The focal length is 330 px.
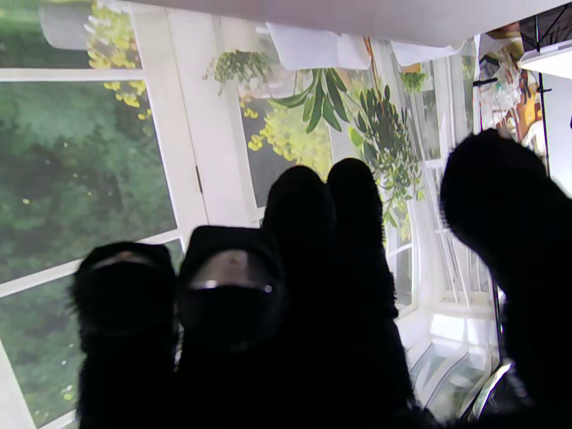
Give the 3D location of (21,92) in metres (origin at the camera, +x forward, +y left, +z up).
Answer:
(0.312, 0.269, 0.125)

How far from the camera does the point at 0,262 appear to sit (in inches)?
12.18

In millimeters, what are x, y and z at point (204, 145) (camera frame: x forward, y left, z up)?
(453, 116, 98)

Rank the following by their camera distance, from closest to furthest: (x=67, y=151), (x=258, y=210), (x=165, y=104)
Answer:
(x=67, y=151)
(x=165, y=104)
(x=258, y=210)

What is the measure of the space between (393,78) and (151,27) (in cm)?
64.8

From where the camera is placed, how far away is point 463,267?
1.118 metres

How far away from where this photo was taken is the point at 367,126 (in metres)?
0.729

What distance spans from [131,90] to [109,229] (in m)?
0.171

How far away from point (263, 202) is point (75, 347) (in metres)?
0.317

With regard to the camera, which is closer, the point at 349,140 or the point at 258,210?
the point at 258,210

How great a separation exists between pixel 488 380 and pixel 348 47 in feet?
4.319

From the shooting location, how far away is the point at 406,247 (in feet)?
2.820

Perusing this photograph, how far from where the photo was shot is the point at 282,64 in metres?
0.534

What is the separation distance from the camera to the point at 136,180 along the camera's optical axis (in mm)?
395

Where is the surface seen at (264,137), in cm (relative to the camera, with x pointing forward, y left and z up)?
(51.9, 3.5, 12.3)

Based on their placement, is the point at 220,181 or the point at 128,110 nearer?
the point at 128,110

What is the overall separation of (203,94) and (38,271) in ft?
0.971

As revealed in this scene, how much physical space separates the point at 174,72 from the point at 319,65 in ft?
0.964

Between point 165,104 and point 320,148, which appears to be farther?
point 320,148

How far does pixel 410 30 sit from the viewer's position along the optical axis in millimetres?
719

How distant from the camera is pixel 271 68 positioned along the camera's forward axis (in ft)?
1.706

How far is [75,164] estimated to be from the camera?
0.350 meters

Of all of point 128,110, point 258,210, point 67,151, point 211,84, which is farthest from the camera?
point 258,210
